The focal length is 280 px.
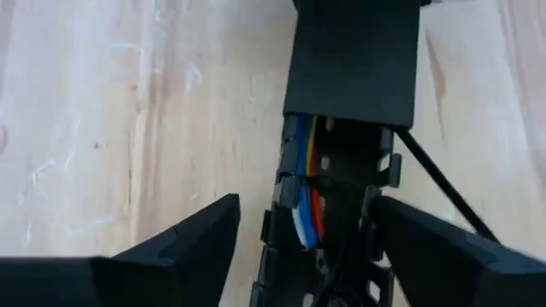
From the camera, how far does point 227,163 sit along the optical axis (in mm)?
151

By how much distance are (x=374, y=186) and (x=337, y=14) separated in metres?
0.070

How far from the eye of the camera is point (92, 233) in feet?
0.467

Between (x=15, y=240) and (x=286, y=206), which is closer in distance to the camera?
(x=286, y=206)

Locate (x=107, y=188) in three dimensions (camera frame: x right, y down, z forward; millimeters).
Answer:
(-90, 17, 147)

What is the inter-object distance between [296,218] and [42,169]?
145 millimetres

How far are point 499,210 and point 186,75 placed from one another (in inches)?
7.30

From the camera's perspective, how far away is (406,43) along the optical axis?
109mm

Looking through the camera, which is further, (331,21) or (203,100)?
(203,100)

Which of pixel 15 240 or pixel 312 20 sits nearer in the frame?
pixel 312 20

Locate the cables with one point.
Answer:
(303, 192)

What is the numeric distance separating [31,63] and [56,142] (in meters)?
0.054

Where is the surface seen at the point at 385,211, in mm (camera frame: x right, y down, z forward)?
(36, 18, 89)

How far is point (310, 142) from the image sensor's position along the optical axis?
10.7cm

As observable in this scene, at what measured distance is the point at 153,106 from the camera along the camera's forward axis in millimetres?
156

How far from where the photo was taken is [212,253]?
0.257ft

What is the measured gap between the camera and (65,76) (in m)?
0.161

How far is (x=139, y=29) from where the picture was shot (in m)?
0.166

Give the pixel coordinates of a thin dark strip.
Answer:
(441, 181)
